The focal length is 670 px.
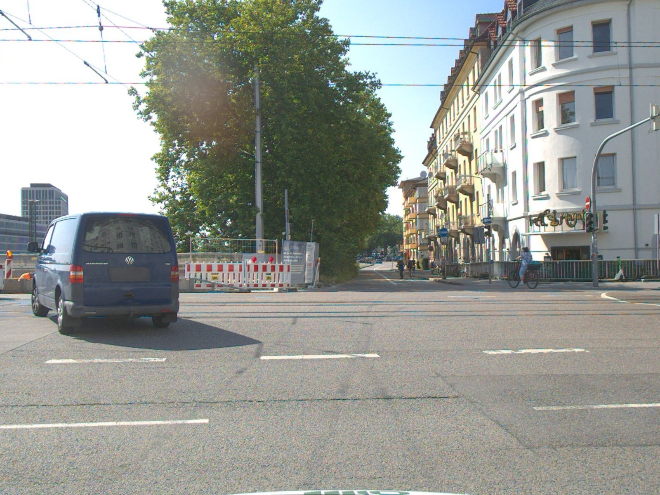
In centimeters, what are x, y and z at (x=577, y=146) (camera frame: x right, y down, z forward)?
(1337, -519, 3612)

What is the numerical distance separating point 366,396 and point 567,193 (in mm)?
32604

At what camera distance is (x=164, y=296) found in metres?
10.7

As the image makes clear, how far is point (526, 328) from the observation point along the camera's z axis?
37.7ft

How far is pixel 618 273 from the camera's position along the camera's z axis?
102 feet

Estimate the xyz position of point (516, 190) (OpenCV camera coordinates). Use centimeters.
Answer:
(1198, -347, 4301)

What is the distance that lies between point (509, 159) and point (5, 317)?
3627 centimetres

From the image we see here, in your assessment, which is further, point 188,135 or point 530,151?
point 530,151

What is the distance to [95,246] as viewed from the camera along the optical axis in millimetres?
10257

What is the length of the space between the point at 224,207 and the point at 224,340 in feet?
82.6

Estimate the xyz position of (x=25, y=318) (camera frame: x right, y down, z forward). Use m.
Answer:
(-5.92, 1.32, 12.87)

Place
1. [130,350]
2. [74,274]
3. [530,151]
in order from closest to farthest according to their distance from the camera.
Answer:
[130,350], [74,274], [530,151]

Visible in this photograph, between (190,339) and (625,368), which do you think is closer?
(625,368)

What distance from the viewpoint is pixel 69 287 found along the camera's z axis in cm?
1043

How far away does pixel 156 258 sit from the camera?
10656mm

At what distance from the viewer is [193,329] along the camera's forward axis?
11429 millimetres

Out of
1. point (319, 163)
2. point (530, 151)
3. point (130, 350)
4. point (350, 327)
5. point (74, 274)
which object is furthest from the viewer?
point (530, 151)

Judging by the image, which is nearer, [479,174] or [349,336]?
[349,336]

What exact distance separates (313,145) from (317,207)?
128 inches

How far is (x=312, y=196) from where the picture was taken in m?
34.3

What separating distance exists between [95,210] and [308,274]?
1856 centimetres

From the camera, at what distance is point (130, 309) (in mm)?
10326

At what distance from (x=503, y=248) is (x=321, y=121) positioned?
736 inches
